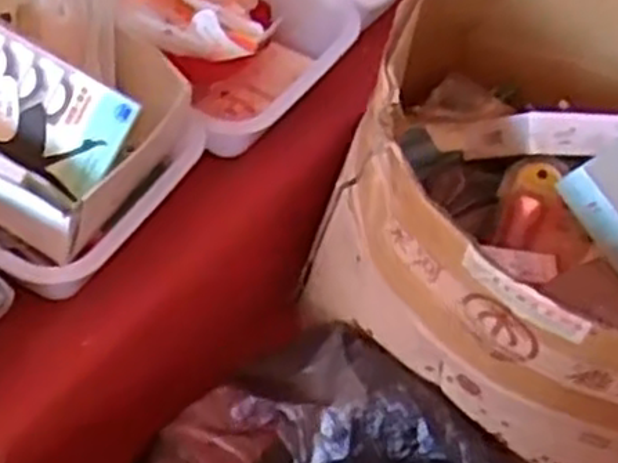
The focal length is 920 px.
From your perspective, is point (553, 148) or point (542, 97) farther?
point (542, 97)

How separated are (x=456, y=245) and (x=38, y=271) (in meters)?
0.298

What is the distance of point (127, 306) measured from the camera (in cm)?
74.8

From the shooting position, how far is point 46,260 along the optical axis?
0.685 meters

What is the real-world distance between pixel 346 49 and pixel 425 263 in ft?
0.862

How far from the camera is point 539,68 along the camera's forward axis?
0.929 m

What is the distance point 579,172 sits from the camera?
27.45 inches

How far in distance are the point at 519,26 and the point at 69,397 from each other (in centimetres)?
54.9

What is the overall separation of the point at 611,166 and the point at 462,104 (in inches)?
7.80

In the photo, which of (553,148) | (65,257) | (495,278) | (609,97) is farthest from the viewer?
(609,97)

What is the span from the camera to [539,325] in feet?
1.959

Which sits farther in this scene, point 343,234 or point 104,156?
point 343,234

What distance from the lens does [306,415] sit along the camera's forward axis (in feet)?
2.542

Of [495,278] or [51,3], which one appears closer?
[495,278]

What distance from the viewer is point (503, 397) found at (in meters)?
0.712

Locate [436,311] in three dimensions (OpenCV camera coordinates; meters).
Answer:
(0.092, 0.058, 0.690)

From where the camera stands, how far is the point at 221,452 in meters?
0.750

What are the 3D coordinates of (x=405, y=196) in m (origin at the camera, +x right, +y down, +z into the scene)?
(0.067, -0.025, 0.650)

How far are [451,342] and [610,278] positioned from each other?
0.135 metres

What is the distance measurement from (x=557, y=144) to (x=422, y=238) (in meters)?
0.164

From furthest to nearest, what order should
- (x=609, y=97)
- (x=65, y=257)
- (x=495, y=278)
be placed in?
(x=609, y=97) > (x=65, y=257) > (x=495, y=278)

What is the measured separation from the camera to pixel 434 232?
2.084 ft

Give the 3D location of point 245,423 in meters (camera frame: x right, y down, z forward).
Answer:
(-0.055, 0.163, 0.789)
